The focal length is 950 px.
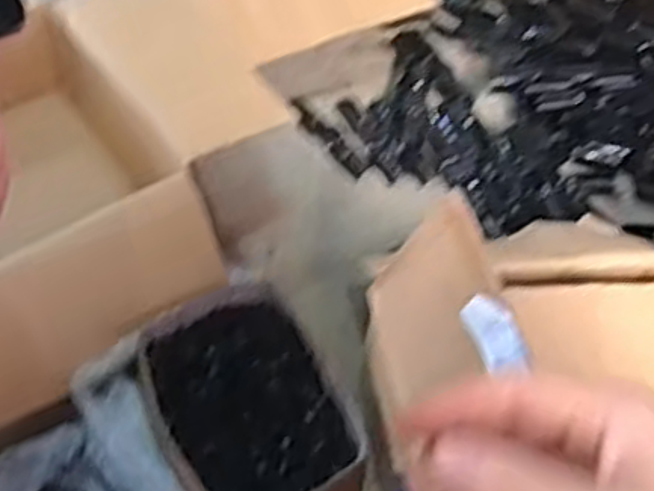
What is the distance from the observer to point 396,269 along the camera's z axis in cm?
77.8

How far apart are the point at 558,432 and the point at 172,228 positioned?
521 millimetres

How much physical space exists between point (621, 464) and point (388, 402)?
440mm

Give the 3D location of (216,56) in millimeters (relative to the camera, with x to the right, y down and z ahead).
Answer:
(-113, -193, 946)

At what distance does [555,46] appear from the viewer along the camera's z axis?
1145mm

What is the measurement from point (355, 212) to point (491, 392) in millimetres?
672

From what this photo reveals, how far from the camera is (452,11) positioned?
1213 mm

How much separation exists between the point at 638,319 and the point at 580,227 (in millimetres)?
155

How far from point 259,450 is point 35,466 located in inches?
7.35

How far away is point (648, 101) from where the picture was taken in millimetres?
1080

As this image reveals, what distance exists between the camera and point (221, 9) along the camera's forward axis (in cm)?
100.3

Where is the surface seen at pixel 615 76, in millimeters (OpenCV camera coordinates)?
(329, -196, 1101)

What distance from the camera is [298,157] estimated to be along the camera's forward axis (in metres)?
1.046

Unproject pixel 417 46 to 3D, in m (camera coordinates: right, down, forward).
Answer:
(0.111, -0.250, 1.173)

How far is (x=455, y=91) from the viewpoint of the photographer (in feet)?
3.659

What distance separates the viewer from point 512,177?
1.031m

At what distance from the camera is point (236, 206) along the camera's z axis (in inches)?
39.92
